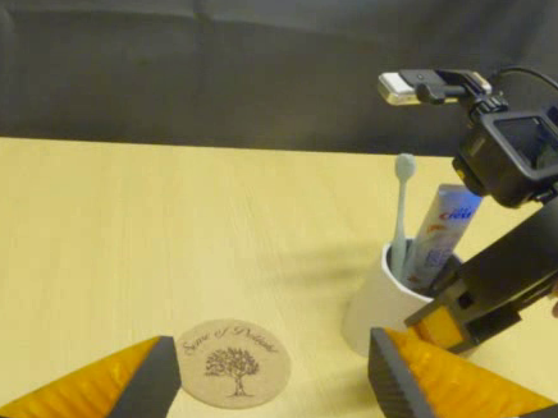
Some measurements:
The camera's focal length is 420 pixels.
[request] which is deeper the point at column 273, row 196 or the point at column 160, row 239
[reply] The point at column 273, row 196
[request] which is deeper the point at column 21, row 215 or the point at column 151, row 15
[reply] The point at column 151, row 15
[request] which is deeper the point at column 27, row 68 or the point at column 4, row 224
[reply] The point at column 27, row 68
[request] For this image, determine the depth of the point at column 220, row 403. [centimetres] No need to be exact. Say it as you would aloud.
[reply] Thirty centimetres
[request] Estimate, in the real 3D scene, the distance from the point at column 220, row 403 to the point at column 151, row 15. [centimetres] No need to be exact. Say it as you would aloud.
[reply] Sixty-four centimetres
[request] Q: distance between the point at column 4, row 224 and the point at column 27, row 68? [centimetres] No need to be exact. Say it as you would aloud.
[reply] Thirty-six centimetres
